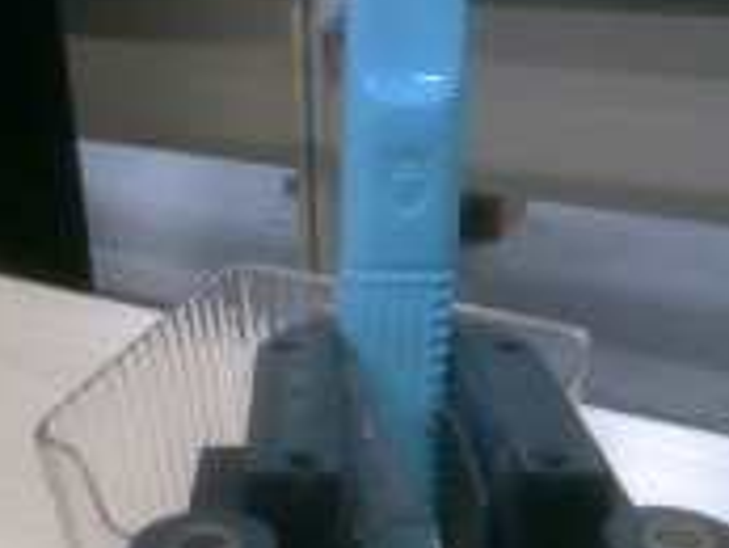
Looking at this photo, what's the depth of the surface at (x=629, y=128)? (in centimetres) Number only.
145.5
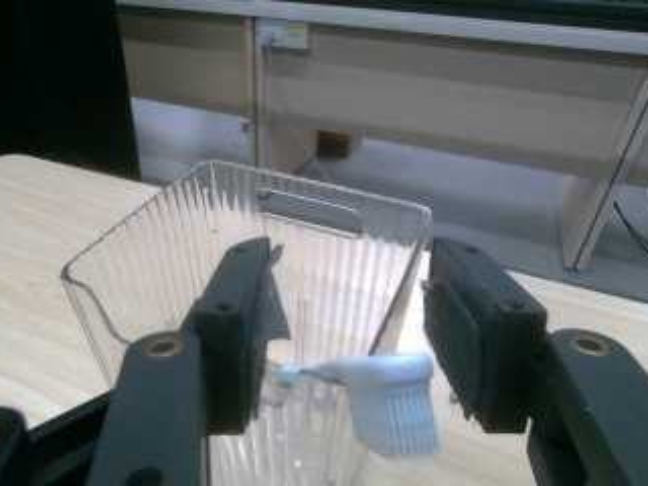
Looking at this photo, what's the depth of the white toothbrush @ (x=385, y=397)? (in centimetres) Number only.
5.5
